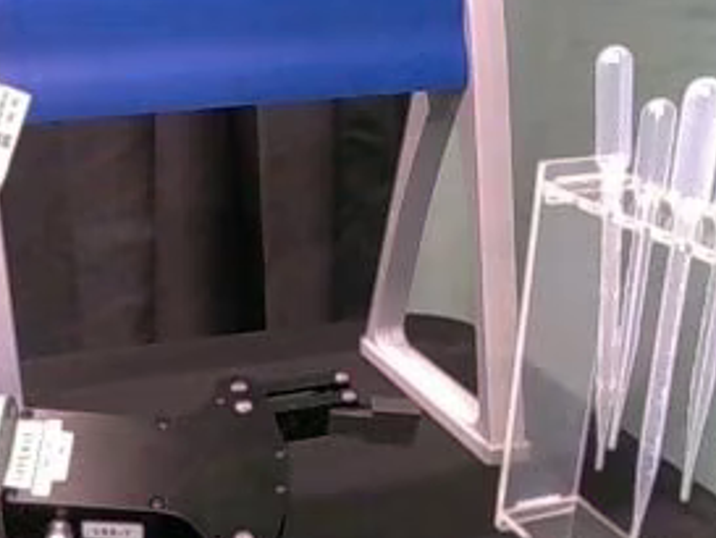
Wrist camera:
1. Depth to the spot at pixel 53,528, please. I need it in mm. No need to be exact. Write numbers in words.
three hundred twenty-four millimetres
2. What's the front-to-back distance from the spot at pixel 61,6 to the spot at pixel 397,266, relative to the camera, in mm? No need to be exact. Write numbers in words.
two hundred nineteen millimetres
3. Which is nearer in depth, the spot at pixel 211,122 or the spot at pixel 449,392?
the spot at pixel 449,392
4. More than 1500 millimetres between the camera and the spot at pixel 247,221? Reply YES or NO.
NO
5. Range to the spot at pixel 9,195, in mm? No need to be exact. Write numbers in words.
one thousand sixty-seven millimetres
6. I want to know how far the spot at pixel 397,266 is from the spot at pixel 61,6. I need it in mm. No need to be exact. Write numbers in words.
two hundred ninety-seven millimetres
